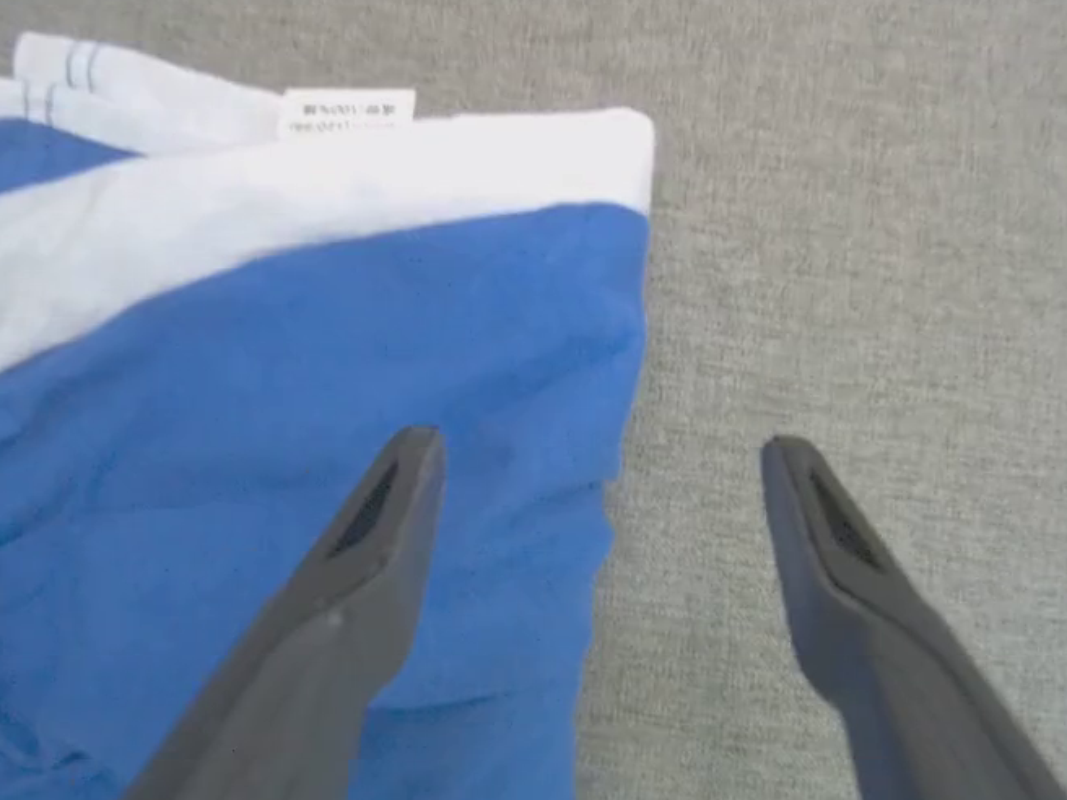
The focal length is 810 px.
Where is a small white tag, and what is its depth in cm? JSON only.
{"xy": [370, 103], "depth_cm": 18.2}
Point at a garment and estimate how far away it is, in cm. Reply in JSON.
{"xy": [117, 371], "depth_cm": 14.4}
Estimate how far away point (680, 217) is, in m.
0.177
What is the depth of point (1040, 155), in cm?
17.9
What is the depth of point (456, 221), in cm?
15.1
